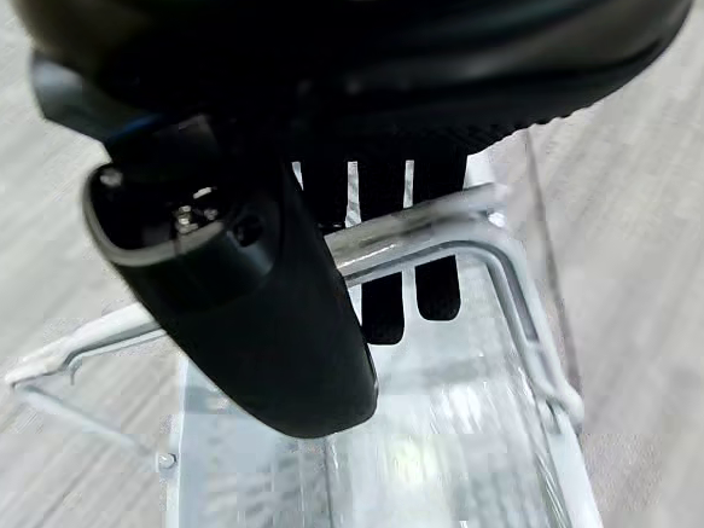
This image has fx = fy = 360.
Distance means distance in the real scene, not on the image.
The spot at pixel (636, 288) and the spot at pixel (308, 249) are seventy-four centimetres apart.
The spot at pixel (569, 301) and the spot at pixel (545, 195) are twenty-three centimetres apart.
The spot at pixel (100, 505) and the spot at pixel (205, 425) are fifty-four centimetres apart.
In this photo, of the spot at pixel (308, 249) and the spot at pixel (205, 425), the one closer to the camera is the spot at pixel (308, 249).
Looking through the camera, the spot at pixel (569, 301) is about sixty-three centimetres away.
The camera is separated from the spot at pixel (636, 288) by sixty-two centimetres.
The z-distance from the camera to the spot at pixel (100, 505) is fifty-nine centimetres.
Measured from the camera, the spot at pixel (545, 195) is seventy-four centimetres away.
